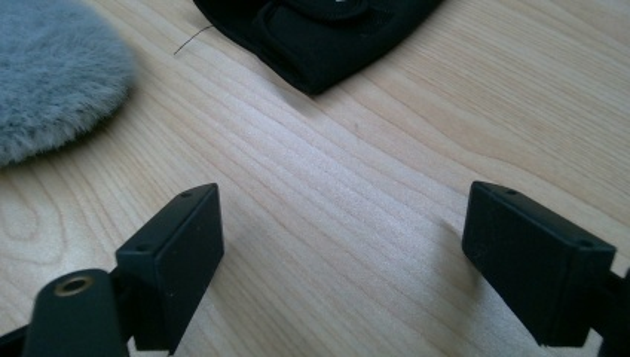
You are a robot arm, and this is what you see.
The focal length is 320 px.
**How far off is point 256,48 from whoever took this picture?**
~0.144 m

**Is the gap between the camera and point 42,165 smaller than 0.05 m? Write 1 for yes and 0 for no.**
0

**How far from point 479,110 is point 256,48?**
~0.098 m

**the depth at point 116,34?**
~0.134 m

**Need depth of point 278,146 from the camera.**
~0.122 m

